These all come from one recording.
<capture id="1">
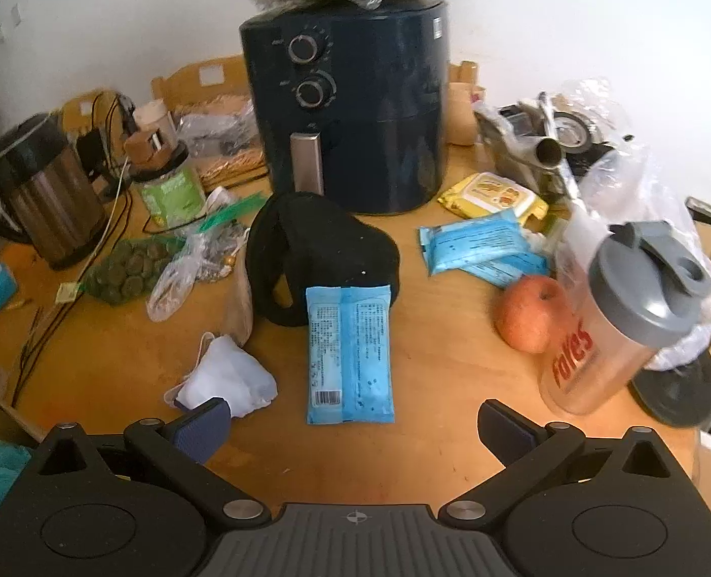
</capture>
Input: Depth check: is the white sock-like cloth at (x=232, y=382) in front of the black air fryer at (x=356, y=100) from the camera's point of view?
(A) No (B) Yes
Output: B
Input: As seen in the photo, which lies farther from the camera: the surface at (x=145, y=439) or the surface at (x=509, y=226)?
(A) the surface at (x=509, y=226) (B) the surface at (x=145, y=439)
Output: A
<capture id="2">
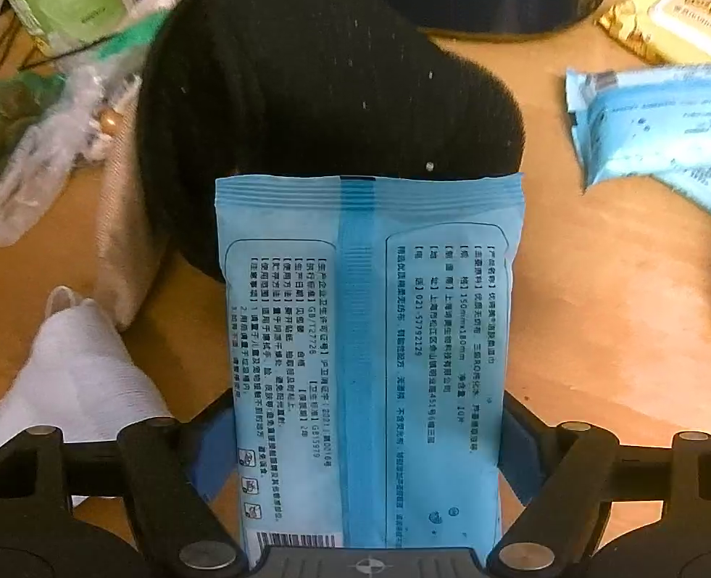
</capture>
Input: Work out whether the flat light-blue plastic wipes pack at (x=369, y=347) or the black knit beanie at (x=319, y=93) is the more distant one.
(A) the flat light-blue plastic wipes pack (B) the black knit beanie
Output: B
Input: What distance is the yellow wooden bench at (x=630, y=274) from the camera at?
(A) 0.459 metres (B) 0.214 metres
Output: B
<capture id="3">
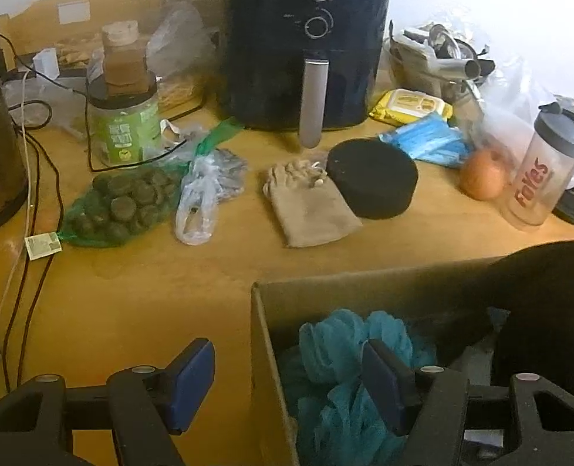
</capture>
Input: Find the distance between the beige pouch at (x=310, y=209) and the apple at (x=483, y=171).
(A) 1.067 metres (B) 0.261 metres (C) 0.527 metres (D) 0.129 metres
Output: B
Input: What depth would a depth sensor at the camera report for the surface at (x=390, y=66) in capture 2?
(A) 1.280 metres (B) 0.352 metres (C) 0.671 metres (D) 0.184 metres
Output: D
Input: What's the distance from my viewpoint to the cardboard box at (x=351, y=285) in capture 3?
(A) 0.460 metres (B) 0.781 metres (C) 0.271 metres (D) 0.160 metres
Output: C
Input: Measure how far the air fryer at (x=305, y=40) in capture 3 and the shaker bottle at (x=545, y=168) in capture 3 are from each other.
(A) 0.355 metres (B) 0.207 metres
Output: A
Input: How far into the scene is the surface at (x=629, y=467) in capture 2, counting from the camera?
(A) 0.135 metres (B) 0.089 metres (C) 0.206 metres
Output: B
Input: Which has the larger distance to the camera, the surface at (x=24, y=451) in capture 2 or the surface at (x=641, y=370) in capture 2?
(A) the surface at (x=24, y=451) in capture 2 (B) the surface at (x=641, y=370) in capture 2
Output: B
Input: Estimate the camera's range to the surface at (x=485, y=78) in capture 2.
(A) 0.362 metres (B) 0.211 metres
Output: B
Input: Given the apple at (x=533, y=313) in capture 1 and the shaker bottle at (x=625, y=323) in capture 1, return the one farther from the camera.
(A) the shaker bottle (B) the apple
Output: B
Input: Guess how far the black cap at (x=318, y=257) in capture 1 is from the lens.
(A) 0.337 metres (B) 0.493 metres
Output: A
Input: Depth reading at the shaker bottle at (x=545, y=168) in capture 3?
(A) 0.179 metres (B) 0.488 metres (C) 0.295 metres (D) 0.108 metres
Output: B
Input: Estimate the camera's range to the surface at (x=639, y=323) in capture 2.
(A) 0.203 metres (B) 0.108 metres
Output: A
